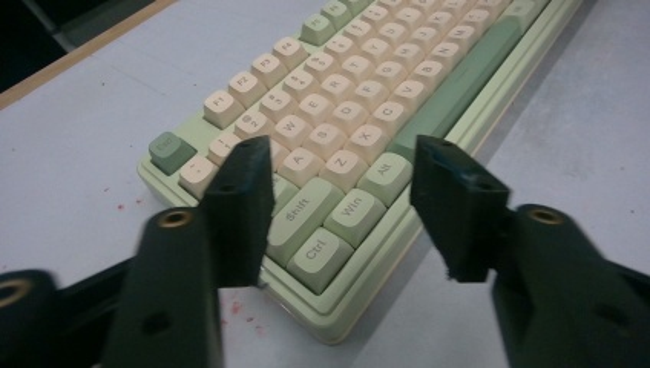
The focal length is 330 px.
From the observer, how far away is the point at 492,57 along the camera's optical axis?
0.578 ft

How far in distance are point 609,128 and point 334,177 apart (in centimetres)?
14.4

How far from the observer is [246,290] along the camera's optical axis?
15.7 cm

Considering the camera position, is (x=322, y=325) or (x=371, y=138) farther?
(x=371, y=138)

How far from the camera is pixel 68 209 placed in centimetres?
21.5

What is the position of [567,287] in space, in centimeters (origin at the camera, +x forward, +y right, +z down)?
(5.7, 4.2, 1.8)

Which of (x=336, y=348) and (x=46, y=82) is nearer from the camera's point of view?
(x=336, y=348)

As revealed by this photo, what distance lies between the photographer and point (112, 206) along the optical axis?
0.208m

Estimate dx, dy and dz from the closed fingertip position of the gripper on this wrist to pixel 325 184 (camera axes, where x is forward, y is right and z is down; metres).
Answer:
(0.038, -0.005, 0.005)

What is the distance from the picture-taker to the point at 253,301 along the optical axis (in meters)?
0.152

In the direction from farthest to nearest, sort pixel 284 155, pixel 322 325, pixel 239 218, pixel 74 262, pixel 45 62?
pixel 45 62 → pixel 74 262 → pixel 284 155 → pixel 322 325 → pixel 239 218

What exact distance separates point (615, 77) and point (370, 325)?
0.639ft

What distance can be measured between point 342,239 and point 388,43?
134 millimetres

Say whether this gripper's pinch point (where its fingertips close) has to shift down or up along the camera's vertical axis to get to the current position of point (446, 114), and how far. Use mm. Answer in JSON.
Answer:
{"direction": "up", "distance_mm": 29}

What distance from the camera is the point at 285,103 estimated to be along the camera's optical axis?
180 mm

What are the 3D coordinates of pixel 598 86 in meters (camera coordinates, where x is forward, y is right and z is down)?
(0.186, 0.153, -0.055)

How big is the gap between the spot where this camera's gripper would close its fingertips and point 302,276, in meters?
0.046

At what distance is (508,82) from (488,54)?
0.73 inches

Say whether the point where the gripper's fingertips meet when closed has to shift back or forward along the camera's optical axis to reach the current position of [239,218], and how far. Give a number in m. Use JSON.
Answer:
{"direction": "back", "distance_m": 0.029}

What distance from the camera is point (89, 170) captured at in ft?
0.768

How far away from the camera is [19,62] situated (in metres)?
1.284

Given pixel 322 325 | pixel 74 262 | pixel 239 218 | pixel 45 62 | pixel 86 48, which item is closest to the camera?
pixel 239 218

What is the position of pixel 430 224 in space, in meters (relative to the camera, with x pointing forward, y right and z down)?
(0.098, 0.031, 0.012)

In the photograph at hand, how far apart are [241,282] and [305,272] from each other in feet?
0.142

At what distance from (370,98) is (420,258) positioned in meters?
0.084

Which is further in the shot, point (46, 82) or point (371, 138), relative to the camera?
point (46, 82)

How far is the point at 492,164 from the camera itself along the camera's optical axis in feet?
0.557
